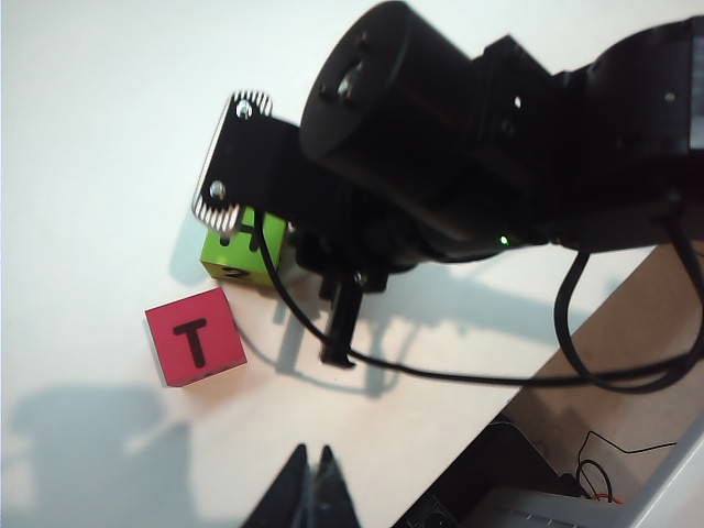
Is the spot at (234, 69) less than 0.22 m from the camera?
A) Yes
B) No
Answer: B
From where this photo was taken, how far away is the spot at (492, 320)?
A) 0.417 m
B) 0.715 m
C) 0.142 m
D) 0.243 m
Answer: A
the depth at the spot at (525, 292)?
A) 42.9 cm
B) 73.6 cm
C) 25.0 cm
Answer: A
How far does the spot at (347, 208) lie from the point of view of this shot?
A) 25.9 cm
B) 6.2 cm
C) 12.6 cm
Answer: A
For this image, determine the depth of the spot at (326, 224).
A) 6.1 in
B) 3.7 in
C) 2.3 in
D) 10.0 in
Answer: D
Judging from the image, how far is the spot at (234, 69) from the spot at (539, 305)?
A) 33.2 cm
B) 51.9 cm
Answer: A
